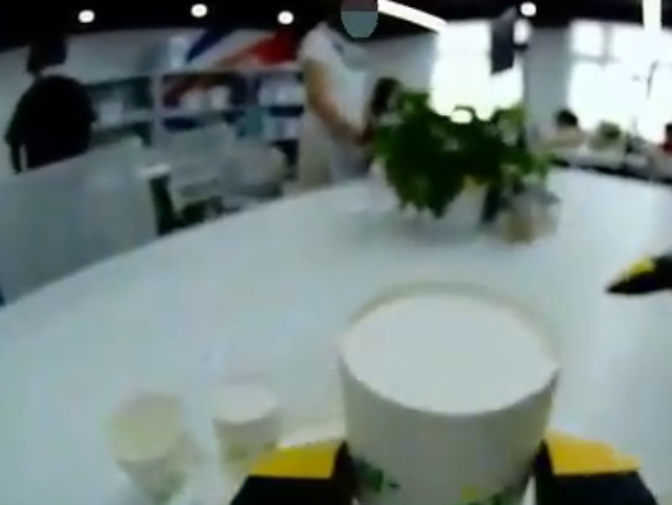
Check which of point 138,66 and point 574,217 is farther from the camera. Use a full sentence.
Of point 138,66 and point 574,217, the one farther from the camera is point 138,66.
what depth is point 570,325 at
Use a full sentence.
Measured from the camera, point 570,325 is 1.5 ft away.
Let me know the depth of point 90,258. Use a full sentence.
The z-distance from the camera to point 90,258 is 2.8 ft.
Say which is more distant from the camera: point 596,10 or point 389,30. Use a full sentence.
Between point 596,10 and point 389,30, the more distant from the lens is point 389,30.
